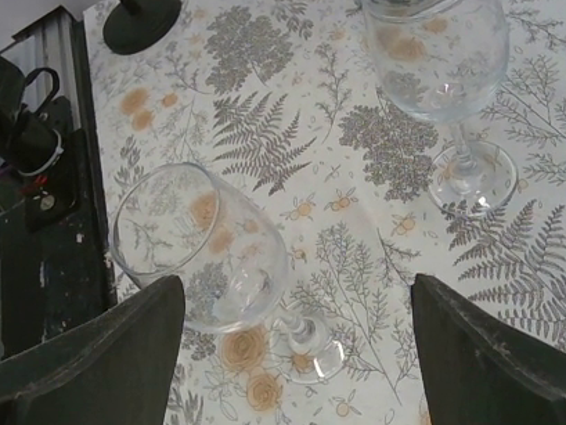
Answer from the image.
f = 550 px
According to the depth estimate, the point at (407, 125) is 476 millimeters from the camera.
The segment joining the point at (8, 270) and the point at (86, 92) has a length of 250 millimeters.
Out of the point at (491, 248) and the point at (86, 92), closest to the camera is the point at (491, 248).
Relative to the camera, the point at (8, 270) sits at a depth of 599 millimeters.
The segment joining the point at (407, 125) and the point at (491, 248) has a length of 140 millimeters.
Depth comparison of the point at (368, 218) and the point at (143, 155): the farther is the point at (143, 155).
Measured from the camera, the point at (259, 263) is 284 millimeters away.
